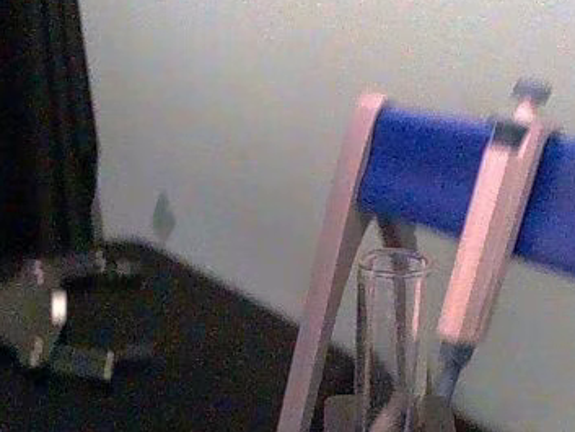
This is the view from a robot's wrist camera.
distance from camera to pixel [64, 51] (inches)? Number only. 39.2
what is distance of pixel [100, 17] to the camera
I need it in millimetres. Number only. 949
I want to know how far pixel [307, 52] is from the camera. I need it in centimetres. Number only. 61.9
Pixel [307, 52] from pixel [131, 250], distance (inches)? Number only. 17.6
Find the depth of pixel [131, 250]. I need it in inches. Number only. 36.8
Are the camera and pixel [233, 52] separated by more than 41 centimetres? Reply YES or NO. YES
